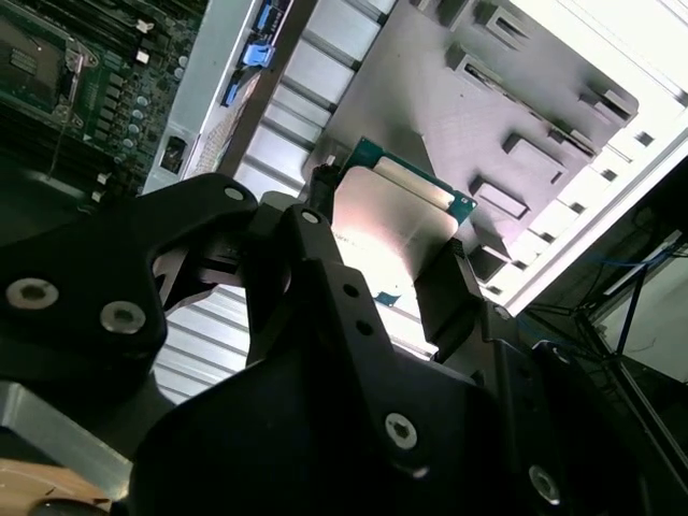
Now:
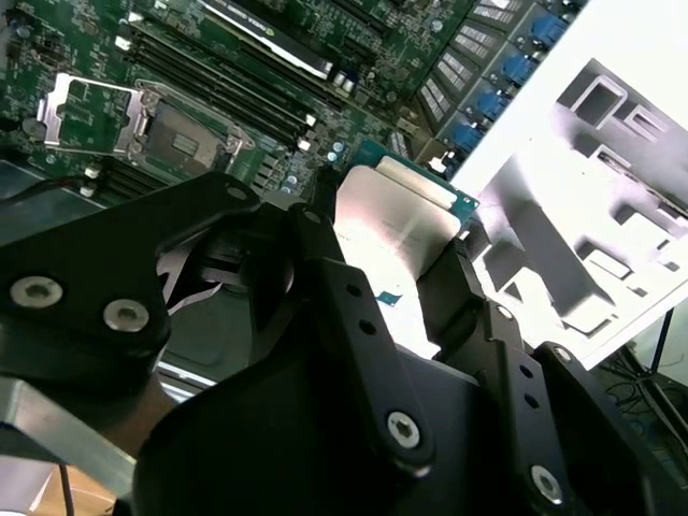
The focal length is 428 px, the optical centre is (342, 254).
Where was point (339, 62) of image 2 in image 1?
out of view
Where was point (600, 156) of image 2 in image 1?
[467, 69]
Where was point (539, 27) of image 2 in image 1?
out of view
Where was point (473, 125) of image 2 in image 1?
out of view
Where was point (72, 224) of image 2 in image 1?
on the gripper
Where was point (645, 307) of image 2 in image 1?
[553, 254]
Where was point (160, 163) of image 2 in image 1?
[2, 85]
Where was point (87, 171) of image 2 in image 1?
out of view
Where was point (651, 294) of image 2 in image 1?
[558, 238]
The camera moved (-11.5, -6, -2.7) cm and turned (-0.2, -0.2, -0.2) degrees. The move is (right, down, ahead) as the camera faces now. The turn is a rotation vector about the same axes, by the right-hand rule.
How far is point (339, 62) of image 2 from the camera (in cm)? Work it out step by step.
In image 1: out of view, so can't triangulate
Depth by eye ≈ 31.7 cm
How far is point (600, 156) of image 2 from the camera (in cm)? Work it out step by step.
In image 1: (467, 69)
Lens distortion: small
With the camera's turn undone = (467, 69) rotated by (0.2, 0.2, 0.2) degrees = (469, 67)
Shift in x = 469 − 600 = -131 px
Pixels from centre = 469 − 342 = 127 px
Depth = (focal length × move right − pixels from centre × move ahead) ÷ shift = (428 × (-11.5) − 127 × (-2.7)) ÷ (-131) = (-4922 − (-342.9)) ÷ (-131) = -4579.1 ÷ (-131) = 35.0 cm
